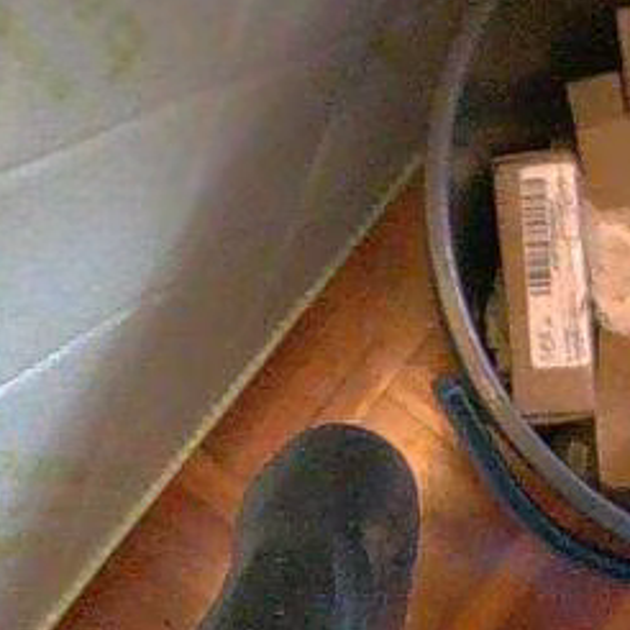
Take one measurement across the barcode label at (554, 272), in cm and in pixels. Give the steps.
Physical size ≈ 9.7 cm
Edges: (545, 165), (563, 367)
Size in pixels = √((563 − 545)² + (367 − 165)²) = 203 px
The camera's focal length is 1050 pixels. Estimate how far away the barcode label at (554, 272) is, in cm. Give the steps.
Depth = focal length × physical size ÷ size in pixels = 1050 × 9.7 ÷ 203 = 50.2 cm
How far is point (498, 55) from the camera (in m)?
0.42
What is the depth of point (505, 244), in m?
0.51
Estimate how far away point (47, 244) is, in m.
0.35
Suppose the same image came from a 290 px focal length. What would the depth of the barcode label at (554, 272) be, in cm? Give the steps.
Depth = focal length × physical size ÷ size in pixels = 290 × 9.7 ÷ 203 = 13.9 cm
